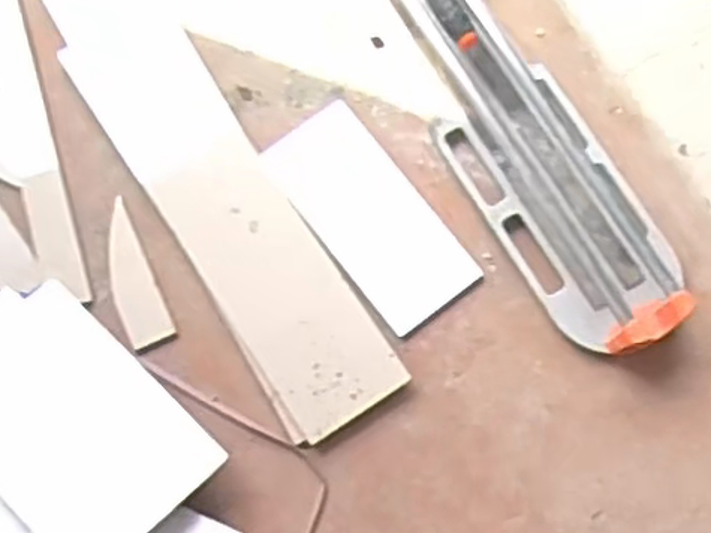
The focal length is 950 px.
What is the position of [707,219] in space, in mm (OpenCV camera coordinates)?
(380, -51, 1010)

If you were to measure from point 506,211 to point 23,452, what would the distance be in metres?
0.531

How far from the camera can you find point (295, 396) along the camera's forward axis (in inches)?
37.71

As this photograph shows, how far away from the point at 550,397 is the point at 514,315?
93 mm

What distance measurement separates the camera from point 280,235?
99.1 cm

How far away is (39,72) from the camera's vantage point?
1043mm

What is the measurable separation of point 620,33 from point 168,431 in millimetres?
654

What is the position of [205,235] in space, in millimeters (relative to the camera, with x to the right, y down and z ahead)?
(-153, -31, 999)

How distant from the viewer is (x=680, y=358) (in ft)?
3.147

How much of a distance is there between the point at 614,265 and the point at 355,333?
0.905 ft

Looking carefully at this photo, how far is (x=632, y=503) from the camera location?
0.938 m

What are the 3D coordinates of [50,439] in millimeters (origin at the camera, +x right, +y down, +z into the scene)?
(-288, 165, 923)

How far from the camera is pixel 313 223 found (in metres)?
0.991

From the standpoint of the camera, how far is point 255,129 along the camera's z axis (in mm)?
1034

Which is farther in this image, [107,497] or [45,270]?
[45,270]

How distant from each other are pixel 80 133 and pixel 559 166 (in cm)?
50.3

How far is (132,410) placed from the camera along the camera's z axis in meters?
0.945

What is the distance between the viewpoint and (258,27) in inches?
41.72

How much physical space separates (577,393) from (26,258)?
0.580 meters

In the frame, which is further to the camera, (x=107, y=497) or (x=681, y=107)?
(x=681, y=107)
